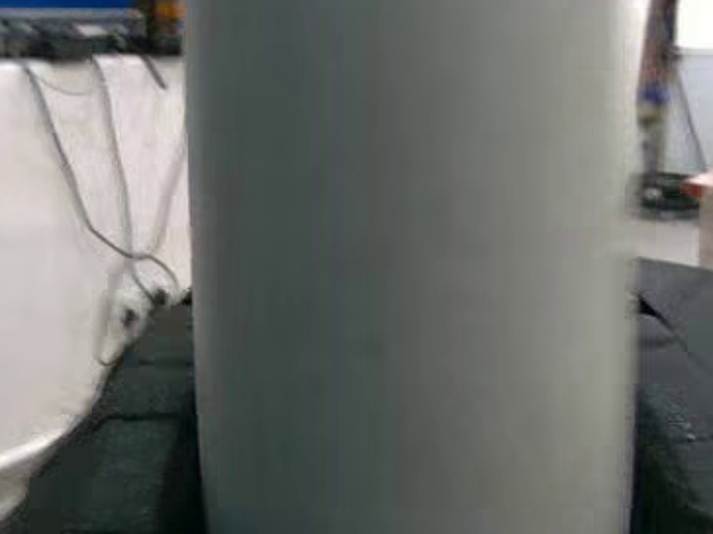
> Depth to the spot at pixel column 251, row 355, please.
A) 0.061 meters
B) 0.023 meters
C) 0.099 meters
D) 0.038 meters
A
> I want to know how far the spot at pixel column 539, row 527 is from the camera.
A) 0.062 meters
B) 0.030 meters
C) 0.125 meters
A
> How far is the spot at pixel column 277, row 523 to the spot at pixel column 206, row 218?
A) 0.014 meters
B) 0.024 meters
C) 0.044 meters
B
